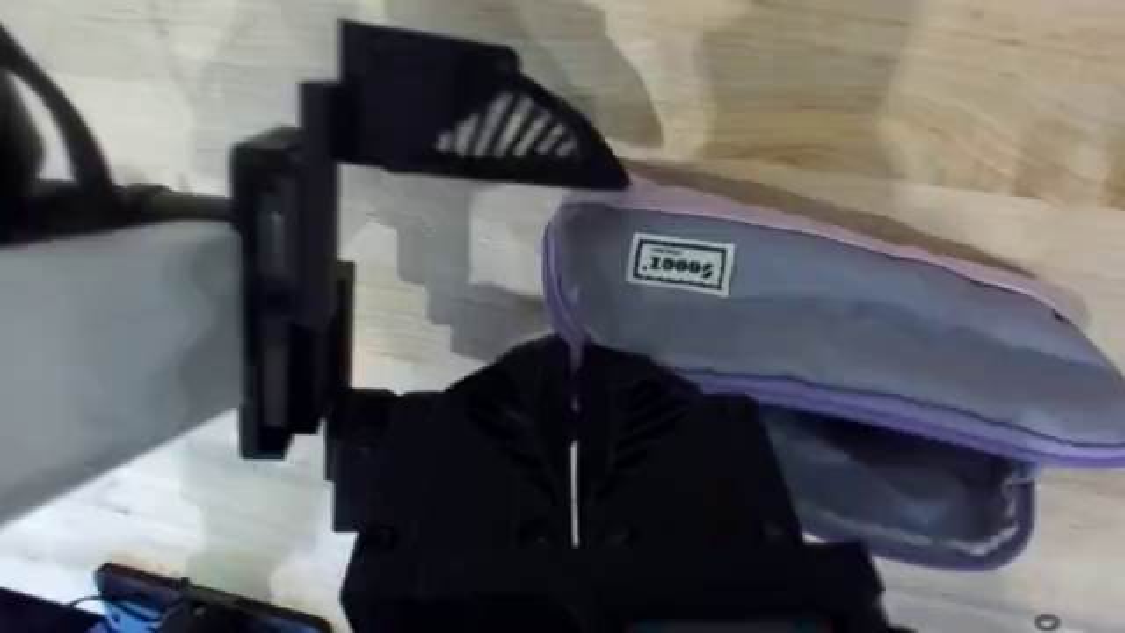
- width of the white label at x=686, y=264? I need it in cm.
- The width across the white label at x=686, y=264 works out to 1.9 cm.
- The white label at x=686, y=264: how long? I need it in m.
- The maximum extent of the white label at x=686, y=264 is roughly 0.038 m.
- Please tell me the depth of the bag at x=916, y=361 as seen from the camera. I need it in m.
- The range from the camera to the bag at x=916, y=361 is 0.216 m.
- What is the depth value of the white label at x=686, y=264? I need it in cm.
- From the viewpoint of this photo, the white label at x=686, y=264 is 24.4 cm away.
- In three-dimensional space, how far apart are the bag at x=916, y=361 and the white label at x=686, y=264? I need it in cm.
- The segment joining the bag at x=916, y=361 and the white label at x=686, y=264 has a length of 8.5 cm.
